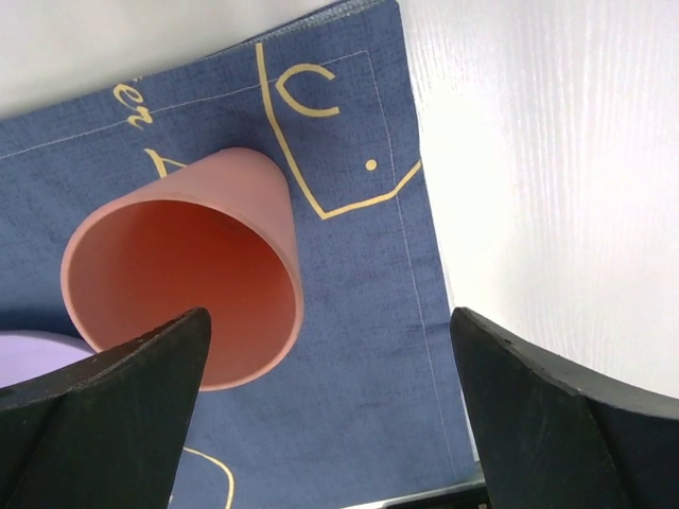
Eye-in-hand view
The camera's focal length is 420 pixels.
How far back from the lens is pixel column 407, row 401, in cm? Approximately 34.7 cm.
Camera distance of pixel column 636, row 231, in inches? That's 11.3 in.
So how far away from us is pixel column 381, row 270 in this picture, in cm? Its depth is about 29.1 cm.
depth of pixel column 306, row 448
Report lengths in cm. The depth is 37.0 cm.
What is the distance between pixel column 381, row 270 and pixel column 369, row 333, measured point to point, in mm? They're about 55 mm apart.
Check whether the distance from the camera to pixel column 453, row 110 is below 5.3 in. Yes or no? no
